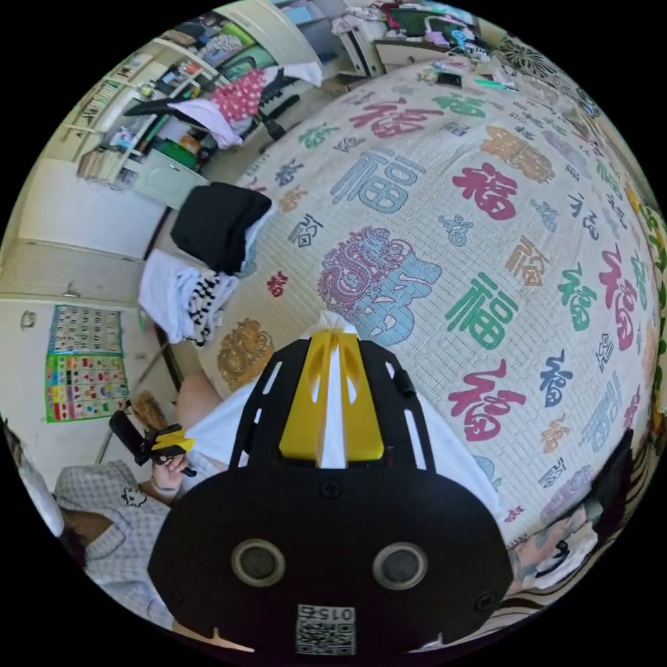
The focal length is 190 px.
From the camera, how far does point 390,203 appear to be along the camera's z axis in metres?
0.233

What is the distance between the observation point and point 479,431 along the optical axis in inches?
7.54

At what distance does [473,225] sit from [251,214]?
34.4 cm

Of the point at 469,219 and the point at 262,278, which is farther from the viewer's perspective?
the point at 262,278

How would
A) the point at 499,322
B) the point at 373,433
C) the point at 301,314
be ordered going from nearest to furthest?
the point at 373,433 → the point at 499,322 → the point at 301,314

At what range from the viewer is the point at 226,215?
0.274m

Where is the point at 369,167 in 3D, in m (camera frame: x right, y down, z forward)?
(0.058, -0.279, 0.240)

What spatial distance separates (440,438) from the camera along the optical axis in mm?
205

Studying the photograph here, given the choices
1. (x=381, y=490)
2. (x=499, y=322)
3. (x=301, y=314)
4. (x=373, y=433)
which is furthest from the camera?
(x=301, y=314)

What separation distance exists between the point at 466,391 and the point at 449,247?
7.17 inches

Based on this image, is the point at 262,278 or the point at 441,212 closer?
the point at 441,212

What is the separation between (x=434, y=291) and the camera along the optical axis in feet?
0.713

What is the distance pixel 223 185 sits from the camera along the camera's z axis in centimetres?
28.3

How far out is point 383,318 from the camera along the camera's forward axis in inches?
9.57

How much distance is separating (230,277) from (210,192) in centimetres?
19.3

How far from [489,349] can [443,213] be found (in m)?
0.188

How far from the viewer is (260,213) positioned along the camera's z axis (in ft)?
0.943

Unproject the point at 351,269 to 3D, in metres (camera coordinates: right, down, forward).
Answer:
(0.026, -0.097, 0.258)

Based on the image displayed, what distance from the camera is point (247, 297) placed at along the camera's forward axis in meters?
0.333

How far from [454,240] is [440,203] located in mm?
60

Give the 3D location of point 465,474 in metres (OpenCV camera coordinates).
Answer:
(0.181, 0.183, 0.191)

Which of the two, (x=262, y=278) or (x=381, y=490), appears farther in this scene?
(x=262, y=278)

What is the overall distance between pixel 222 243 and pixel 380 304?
0.924ft
